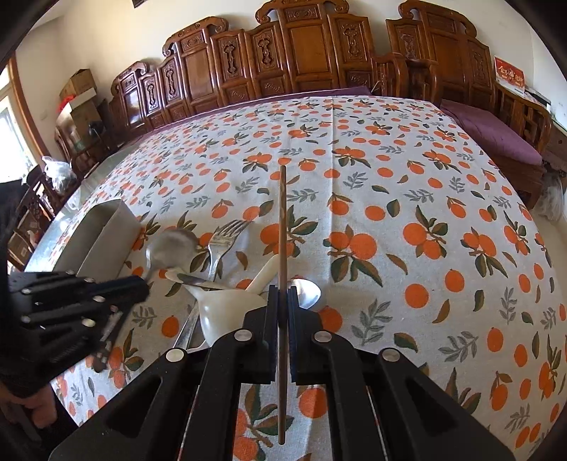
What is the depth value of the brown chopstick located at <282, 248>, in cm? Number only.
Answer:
14.4
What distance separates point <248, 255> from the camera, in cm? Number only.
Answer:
20.2
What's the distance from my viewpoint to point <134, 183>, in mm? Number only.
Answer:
398
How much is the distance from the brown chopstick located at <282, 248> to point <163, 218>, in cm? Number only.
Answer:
21.5
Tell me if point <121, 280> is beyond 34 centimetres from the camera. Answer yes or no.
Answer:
No.
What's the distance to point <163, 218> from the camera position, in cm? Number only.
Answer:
27.4
